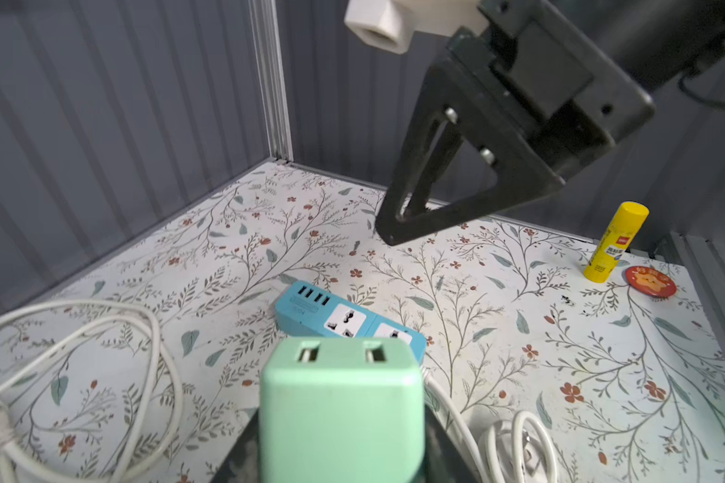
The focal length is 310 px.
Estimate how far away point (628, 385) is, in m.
0.295
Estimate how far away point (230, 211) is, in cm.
53.6
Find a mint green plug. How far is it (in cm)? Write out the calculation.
Pixel: (342, 397)
Edge pixels: (259, 429), (424, 429)
Size in the image = 424 - 259 = 165 px
Actual size ~ 3.7 cm
Depth = focal length * actual size / size in the image = 310 * 3.7 / 165 = 7.0 cm
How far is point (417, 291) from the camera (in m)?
0.390
